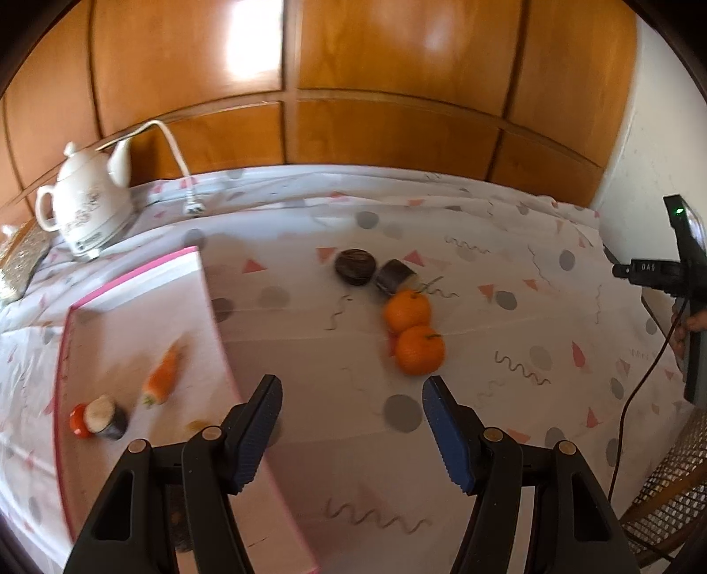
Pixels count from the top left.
**Question:** In a y-up frame laid over the photo, is the y component of the offset vector from the dark round fruit @ (x=354, y=266) toward the blurred carrot negative or positive?
Options: positive | negative
**Answer:** negative

**Question:** Rotate this image 180 degrees: would the dark round fruit @ (x=354, y=266) then appear higher than the blurred carrot?
Options: yes | no
**Answer:** no

**Question:** If something is placed just left of the dark round fruit @ (x=354, y=266) in the picture, is it on the side of the dark round fruit @ (x=354, y=266) that faces the blurred carrot?
Options: yes | no
**Answer:** yes

**Question:** If a tracker's offset is estimated x minus true x (rightward positive), and it put the estimate on the blurred carrot when the truth was the dark round fruit @ (x=354, y=266), is the offset negative or positive?
Options: negative | positive
**Answer:** negative

